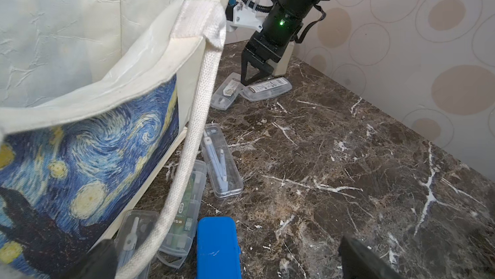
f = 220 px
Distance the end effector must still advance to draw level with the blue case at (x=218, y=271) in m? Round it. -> 0.09 m
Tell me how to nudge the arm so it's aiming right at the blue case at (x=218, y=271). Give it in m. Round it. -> left: 0.01 m / down: 0.16 m
